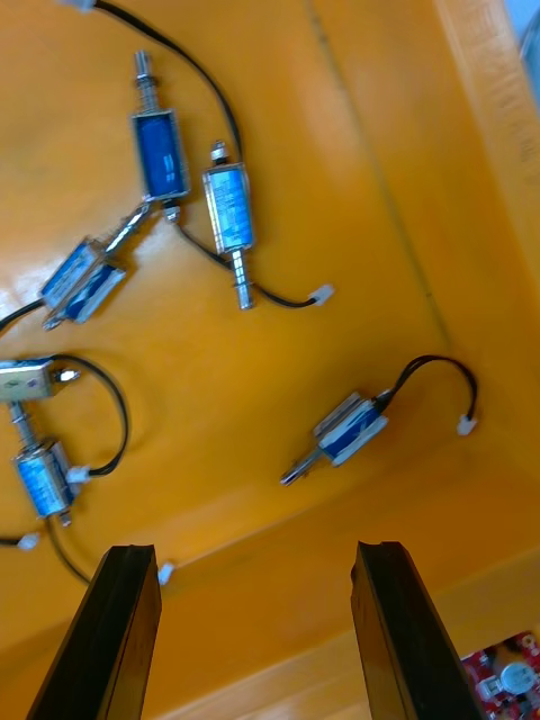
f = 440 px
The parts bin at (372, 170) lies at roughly 17.2 cm from the camera.
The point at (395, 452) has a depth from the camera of 20.0 cm.
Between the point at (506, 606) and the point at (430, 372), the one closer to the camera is the point at (506, 606).
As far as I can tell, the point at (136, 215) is 15.9 cm from the camera.
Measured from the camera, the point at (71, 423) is 19.2 cm away.
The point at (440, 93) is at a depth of 11.7 cm.
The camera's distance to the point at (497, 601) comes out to 14.3 cm.
